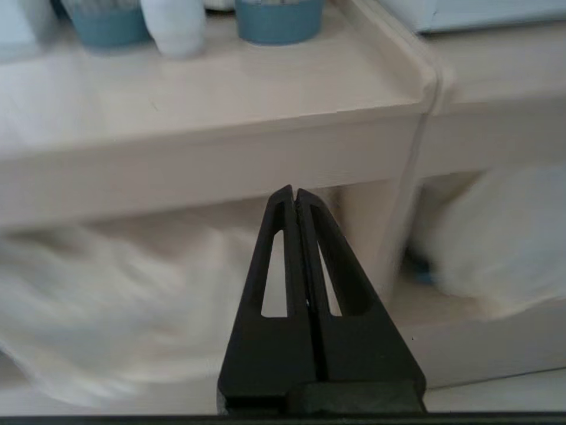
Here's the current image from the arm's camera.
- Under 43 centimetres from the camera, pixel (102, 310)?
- No.
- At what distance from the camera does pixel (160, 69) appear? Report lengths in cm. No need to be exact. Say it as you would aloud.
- Forty-six centimetres.
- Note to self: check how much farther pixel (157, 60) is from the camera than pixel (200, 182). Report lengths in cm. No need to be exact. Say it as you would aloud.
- Six centimetres.
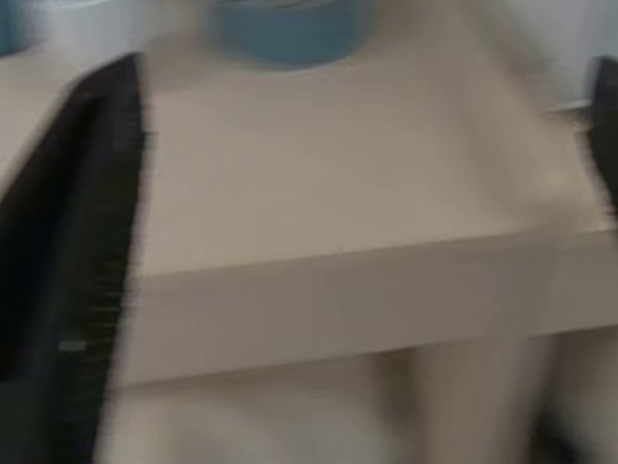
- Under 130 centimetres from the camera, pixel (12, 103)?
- Yes.
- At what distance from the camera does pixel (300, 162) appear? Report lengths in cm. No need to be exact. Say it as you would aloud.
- Fifty-nine centimetres.
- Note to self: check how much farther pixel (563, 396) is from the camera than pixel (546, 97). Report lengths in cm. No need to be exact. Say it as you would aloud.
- Thirty-three centimetres.
